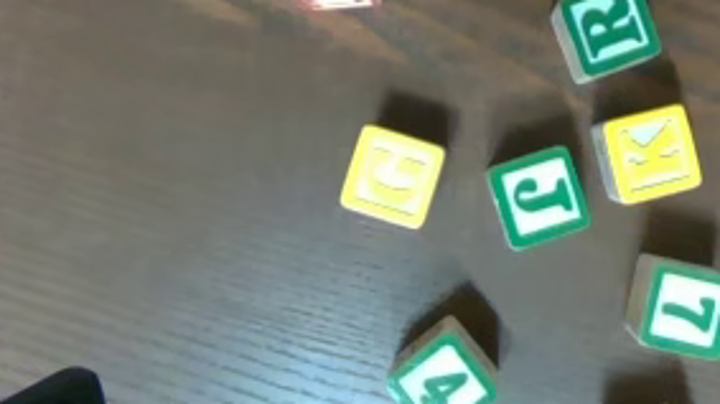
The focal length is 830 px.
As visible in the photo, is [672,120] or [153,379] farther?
[153,379]

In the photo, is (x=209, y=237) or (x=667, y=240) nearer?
(x=667, y=240)

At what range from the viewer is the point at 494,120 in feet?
1.033

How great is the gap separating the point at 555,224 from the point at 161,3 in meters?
0.173

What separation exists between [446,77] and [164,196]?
0.117 metres

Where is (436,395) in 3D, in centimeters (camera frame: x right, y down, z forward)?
(2.8, 6.7, 29.4)

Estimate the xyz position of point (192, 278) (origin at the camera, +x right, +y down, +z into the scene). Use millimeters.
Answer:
(-62, 28, 334)

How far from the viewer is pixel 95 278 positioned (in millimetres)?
339

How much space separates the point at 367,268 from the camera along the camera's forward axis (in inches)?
12.79

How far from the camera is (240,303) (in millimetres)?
332

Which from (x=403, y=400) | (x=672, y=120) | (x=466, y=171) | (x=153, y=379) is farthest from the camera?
(x=153, y=379)

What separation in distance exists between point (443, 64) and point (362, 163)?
0.056 m

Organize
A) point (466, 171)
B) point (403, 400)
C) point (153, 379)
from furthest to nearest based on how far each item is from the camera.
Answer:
point (153, 379)
point (466, 171)
point (403, 400)

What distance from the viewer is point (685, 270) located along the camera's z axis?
0.917 ft

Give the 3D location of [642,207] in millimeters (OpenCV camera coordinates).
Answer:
(109, 2, 309)

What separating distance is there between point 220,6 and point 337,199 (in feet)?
0.286

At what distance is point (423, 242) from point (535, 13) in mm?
99

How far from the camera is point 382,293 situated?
1.065ft

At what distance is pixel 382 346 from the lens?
326mm

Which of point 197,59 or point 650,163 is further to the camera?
point 197,59

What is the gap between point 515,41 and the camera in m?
0.312

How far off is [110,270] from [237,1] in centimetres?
11.4

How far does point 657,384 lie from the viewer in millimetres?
312
